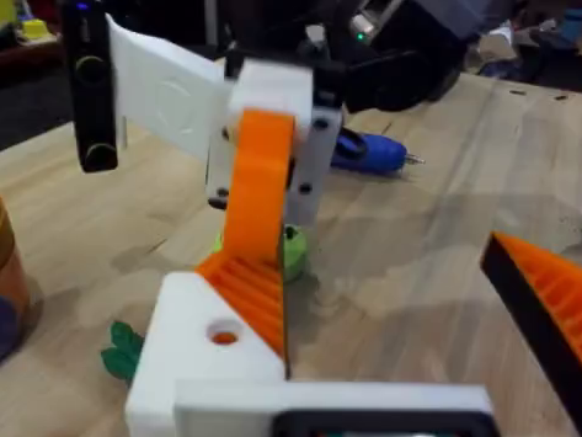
Between the point at (67, 372) and the point at (203, 89), the lens is nearest to the point at (203, 89).
Of the point at (116, 110) and the point at (251, 116), the camera is farther from the point at (116, 110).
For the point at (99, 421) versus the point at (486, 232), closer to the camera is the point at (99, 421).
The vector from the point at (251, 116) to the point at (489, 332) has a length of 29.7 cm.
